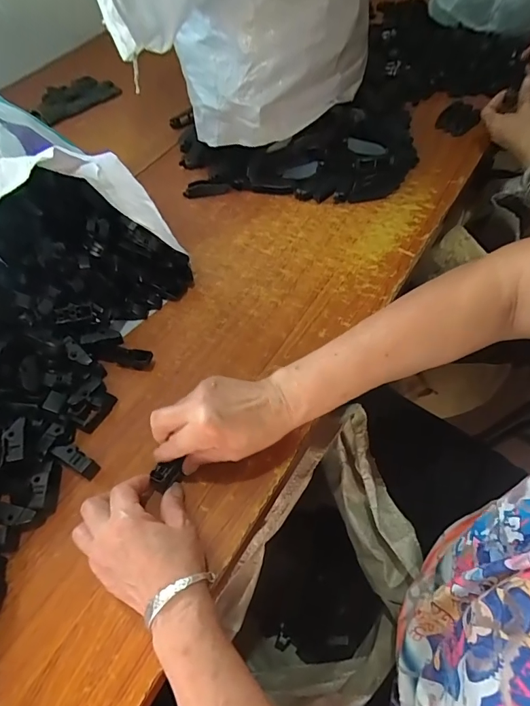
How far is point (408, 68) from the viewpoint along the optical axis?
0.866m

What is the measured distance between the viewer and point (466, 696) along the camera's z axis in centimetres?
21.1

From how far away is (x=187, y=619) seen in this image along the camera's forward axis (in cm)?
28.4

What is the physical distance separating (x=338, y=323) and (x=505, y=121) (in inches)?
17.05

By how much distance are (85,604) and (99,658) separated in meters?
0.045

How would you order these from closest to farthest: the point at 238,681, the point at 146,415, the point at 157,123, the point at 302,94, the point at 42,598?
the point at 238,681 < the point at 42,598 < the point at 146,415 < the point at 302,94 < the point at 157,123

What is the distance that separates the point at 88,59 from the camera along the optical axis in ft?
3.370

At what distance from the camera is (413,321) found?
35.5cm

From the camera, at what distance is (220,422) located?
13.73 inches

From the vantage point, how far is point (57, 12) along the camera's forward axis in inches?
37.45

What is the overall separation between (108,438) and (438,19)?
115.0 centimetres

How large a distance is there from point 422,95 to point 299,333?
63.4cm

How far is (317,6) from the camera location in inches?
22.13

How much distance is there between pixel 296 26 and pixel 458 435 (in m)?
0.571

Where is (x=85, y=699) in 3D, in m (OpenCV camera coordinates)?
(-0.144, 0.279, 0.304)

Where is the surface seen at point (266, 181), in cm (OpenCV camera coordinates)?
(0.4, -27.1, 70.7)

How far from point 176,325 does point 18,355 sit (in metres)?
0.179

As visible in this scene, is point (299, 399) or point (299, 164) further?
point (299, 164)

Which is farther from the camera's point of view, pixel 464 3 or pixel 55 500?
pixel 464 3

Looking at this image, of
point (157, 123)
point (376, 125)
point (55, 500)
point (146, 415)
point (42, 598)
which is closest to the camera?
point (42, 598)

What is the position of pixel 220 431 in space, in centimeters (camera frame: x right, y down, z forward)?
(-3.8, 7.0, 34.9)

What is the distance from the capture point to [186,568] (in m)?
0.308

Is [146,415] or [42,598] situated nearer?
[42,598]
